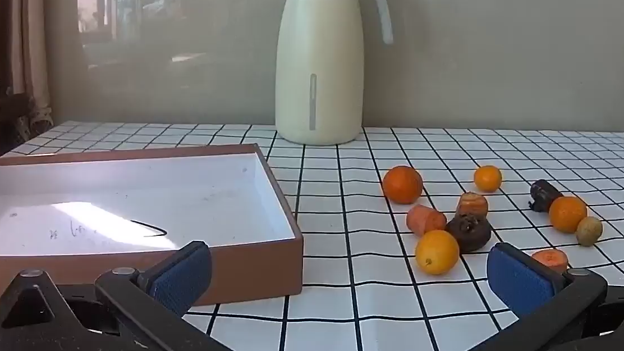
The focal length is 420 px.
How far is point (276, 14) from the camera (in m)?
0.672
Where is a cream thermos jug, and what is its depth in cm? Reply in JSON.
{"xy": [321, 31], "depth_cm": 55.6}
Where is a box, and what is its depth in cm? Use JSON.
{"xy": [75, 217], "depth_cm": 33.8}
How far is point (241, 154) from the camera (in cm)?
44.3
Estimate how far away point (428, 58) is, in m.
0.706
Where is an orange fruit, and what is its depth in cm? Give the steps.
Position in the image: (436, 252)
Endpoints: (421, 268), (452, 236)
Apparent span = sqrt((452 - 421)**2 + (268 - 236)**2) = 45 px
Real span ~ 3.4 cm
Distance = focal length * real span / apparent span = 420 * 3.4 / 45 = 31.7 cm
